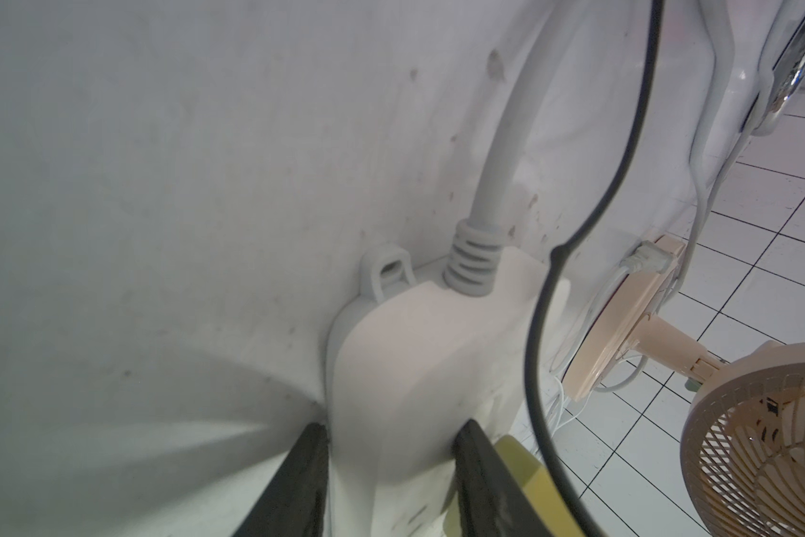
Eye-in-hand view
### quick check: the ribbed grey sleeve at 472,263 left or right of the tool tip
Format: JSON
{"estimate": "right"}

